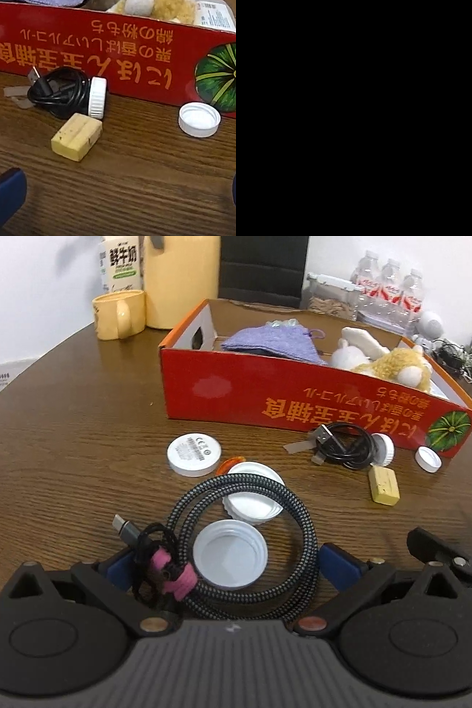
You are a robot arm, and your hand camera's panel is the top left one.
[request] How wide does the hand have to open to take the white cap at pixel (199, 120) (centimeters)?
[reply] Just about 3.0 centimetres.
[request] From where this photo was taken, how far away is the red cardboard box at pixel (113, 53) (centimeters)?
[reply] Around 23.2 centimetres.
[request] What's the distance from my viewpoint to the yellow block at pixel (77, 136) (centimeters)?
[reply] About 19.9 centimetres from the camera.
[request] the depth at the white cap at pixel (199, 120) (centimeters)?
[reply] About 22.1 centimetres from the camera.
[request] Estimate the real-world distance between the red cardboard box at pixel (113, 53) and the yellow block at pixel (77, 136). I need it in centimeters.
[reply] approx 7.0 centimetres
